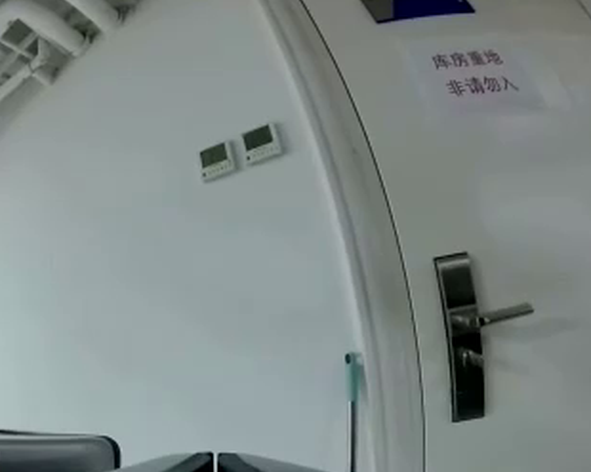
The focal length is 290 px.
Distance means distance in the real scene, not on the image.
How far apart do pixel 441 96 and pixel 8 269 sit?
1454 millimetres

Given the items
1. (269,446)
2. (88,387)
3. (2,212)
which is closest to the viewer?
(269,446)

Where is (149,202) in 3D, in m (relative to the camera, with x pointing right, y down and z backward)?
(-0.375, -0.101, -0.702)

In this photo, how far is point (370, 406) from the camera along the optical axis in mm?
527

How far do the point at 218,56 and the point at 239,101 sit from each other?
18.8 centimetres

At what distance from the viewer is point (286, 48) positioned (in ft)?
2.31

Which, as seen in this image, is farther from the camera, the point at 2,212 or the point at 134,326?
the point at 2,212

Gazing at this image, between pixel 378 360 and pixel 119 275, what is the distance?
671mm

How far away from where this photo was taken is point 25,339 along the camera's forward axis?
2.226 feet

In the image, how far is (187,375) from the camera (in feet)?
1.96

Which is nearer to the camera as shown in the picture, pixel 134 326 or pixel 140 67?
pixel 134 326

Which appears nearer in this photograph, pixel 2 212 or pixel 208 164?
pixel 208 164

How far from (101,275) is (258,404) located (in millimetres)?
553

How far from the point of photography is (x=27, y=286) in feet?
2.35

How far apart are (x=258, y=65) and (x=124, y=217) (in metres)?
0.54

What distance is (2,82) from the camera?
2.954 ft

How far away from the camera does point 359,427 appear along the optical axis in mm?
528

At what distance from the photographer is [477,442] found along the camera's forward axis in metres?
0.50

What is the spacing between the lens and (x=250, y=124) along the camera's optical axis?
70.4 cm

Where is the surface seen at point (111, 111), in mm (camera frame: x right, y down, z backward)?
(-551, -427, -790)

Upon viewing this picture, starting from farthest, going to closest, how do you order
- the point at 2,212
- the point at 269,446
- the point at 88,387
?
the point at 2,212
the point at 88,387
the point at 269,446

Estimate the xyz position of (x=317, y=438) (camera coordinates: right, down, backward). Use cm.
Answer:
(6.8, 43.3, -53.8)

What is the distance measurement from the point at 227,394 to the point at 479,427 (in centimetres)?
56.8
